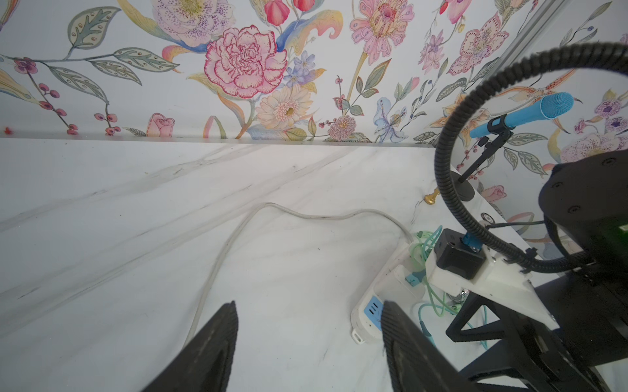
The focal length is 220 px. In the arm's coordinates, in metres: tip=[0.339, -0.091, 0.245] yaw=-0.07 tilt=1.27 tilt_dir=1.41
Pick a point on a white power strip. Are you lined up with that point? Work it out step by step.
White power strip: pixel (389, 287)
Where the gripper would land if lowered vertically: (252, 384)
Offset right in the picture ~ 0.168 m
Offset up in the picture ~ 0.100 m
Picture right, in the arm's axes = (cos(yaw), sin(yaw)) = (cos(-0.07), sin(-0.07)) = (0.998, -0.070)
Picture up, in the arm's axes = (-sin(yaw), cos(yaw)) = (0.070, 0.998)
Move = offset right * picture right + offset up * picture up = 0.168 * (0.998, -0.070) + 0.100 * (0.070, 0.998) = (0.175, 0.088) m
Goal = tip + move = (0.339, -0.091) + (0.175, 0.088) = (0.514, -0.003) m
Length of the move = sqrt(0.175**2 + 0.088**2) = 0.196 m
Lined up (within 0.02 m)? 0.196 >= 0.02, so no
